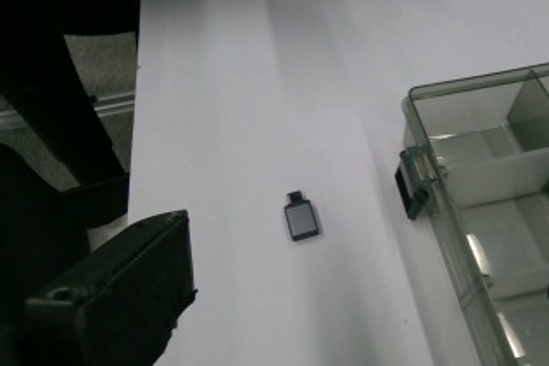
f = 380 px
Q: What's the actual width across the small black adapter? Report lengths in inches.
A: 0.6
